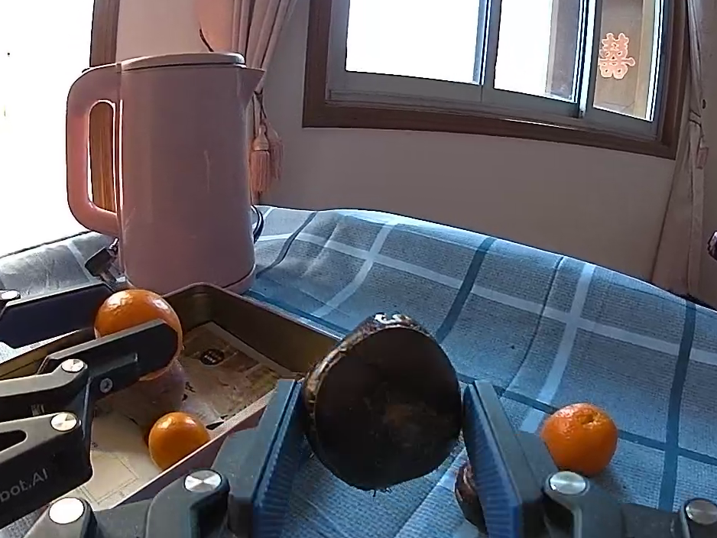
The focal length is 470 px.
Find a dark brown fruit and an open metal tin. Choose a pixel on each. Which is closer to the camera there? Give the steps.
Dark brown fruit: at (383, 411), depth ≈ 10.8 cm
Open metal tin: at (251, 315), depth ≈ 33.2 cm
Compare the depths: 10.8 < 33.2
Answer: dark brown fruit
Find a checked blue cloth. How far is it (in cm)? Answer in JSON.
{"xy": [643, 354], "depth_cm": 34.1}
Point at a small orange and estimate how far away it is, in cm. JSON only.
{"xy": [176, 437], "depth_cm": 21.2}
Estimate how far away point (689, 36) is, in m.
1.69
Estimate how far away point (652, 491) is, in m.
0.23
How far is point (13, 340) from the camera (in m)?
0.14
